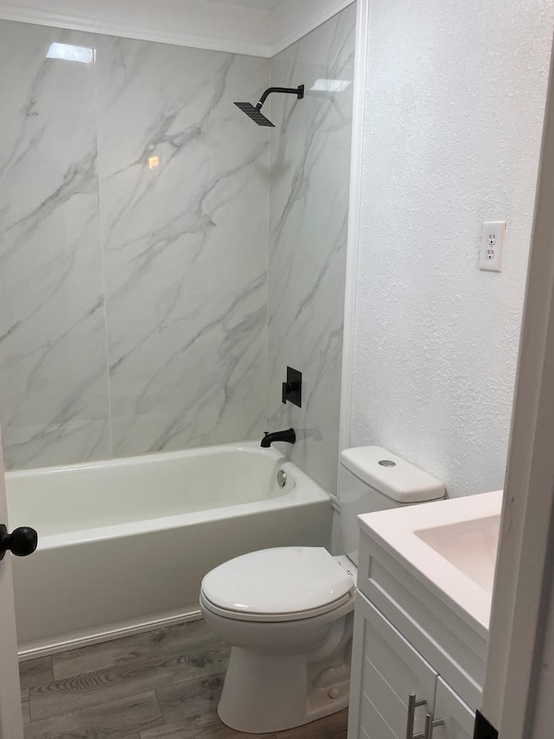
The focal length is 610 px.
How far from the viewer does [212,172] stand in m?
2.75

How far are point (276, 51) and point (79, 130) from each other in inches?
36.3

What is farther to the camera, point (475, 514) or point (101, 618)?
point (101, 618)

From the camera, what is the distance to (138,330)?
2.77 meters

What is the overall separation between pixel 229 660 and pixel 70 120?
2.16 meters

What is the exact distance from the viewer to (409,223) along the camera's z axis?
6.05 ft

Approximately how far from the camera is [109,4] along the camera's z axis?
2423mm

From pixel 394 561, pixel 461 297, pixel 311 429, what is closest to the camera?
pixel 394 561

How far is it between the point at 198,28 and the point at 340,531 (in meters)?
2.17

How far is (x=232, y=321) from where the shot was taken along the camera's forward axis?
2925mm

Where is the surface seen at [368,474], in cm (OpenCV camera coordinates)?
(28, 32, 185)

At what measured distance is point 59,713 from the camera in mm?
1890

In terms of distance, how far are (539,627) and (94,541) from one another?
191cm

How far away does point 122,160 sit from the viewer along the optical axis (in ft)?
8.50

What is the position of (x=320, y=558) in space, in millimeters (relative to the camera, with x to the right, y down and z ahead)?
(140, 604, 1936)

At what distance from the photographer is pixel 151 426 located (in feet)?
9.47

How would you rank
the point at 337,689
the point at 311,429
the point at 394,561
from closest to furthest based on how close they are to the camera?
the point at 394,561 → the point at 337,689 → the point at 311,429

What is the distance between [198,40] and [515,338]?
77.0 inches

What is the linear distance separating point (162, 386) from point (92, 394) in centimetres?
32

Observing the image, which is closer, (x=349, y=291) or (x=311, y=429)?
(x=349, y=291)

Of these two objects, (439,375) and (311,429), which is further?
(311,429)

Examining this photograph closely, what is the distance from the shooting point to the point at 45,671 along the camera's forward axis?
2.07m

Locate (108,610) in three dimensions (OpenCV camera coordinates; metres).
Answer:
(-0.62, 0.88, 2.21)
